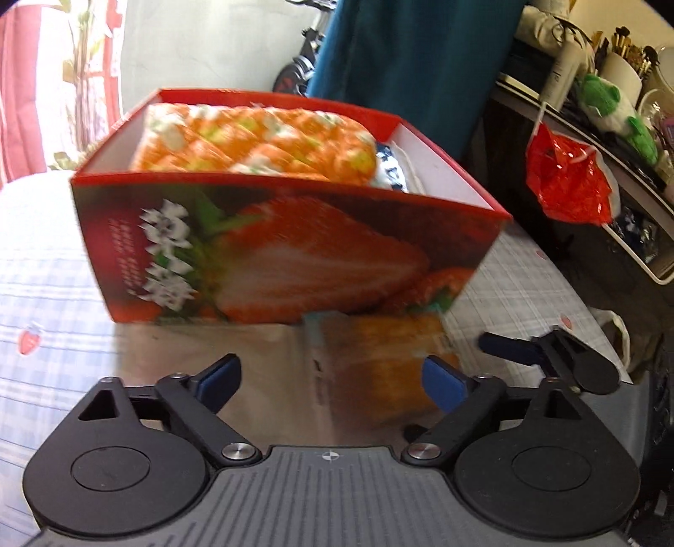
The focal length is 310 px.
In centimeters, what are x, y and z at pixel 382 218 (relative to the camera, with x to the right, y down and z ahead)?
(3.1, -4.0, 19.0)

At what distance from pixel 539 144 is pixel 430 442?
448 millimetres

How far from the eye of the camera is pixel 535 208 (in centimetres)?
73.5

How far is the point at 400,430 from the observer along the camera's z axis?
0.662 ft

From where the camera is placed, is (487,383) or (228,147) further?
(228,147)

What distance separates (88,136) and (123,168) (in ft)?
2.08

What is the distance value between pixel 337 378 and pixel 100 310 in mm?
200

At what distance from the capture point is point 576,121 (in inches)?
15.61

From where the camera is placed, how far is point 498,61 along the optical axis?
34.7cm

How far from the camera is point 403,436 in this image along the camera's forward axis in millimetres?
200

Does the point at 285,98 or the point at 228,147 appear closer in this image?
the point at 228,147

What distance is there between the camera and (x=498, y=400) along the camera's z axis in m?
0.08

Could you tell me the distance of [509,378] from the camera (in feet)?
0.87

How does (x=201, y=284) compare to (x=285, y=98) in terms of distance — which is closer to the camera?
(x=201, y=284)

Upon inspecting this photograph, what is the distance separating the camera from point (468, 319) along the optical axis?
31.1 cm

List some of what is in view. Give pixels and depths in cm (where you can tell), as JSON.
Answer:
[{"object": "red strawberry-printed cardboard box", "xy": [295, 253], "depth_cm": 19.5}, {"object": "checked strawberry-print bedsheet", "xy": [50, 295]}]

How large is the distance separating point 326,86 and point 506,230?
0.39m

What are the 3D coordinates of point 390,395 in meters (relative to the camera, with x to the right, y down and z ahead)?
(0.039, 0.073, 0.196)
